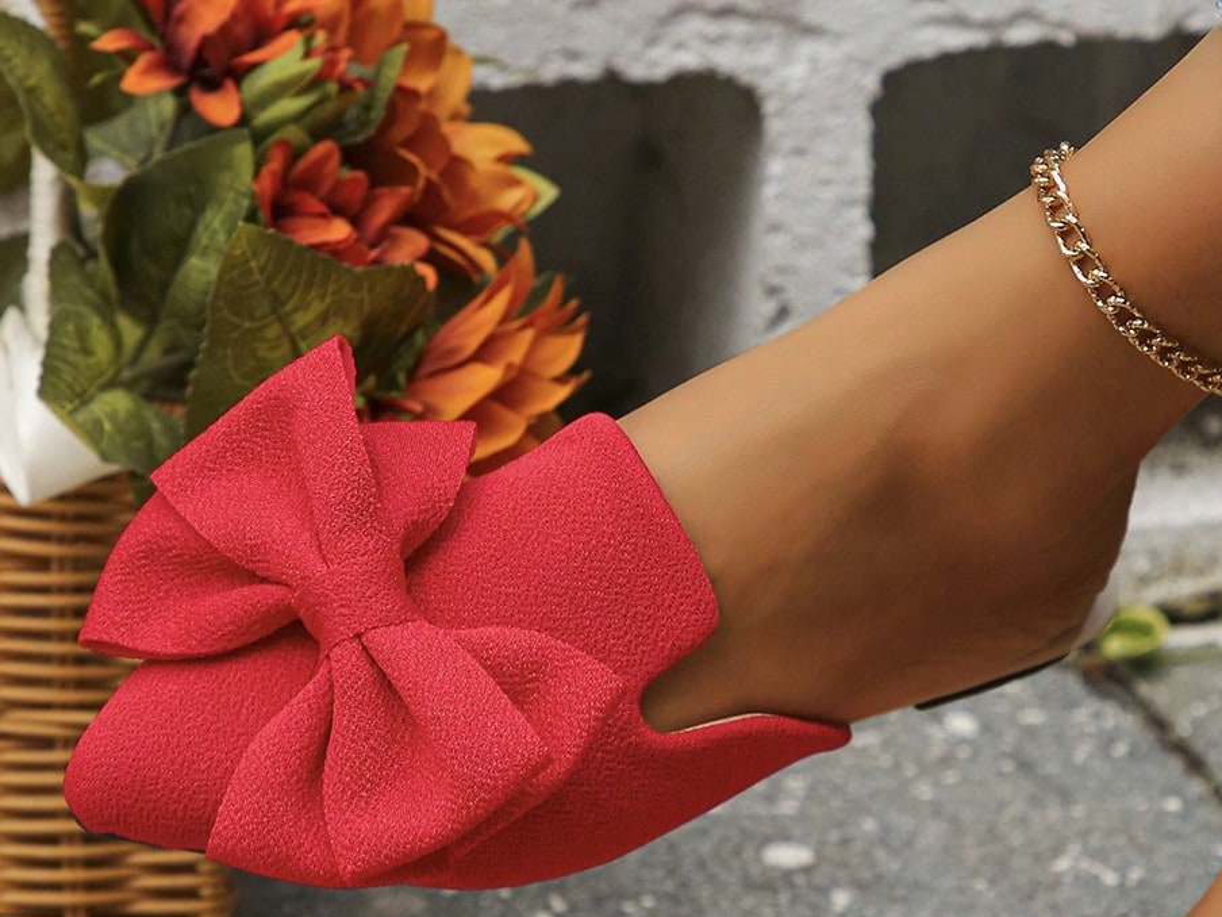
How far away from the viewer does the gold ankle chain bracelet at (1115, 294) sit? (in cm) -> The depth is 82.0cm.
